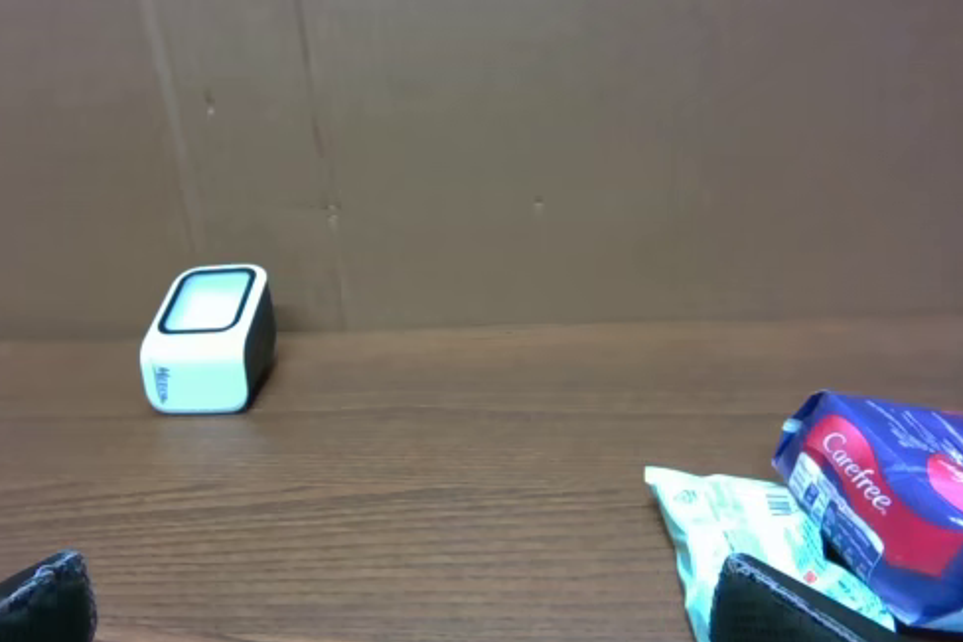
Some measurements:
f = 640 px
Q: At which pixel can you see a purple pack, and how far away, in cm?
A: 916,502, 25.2 cm
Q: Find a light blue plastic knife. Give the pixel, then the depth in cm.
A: This image doesn't seem to have a light blue plastic knife in it.
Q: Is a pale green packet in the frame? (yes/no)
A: Yes
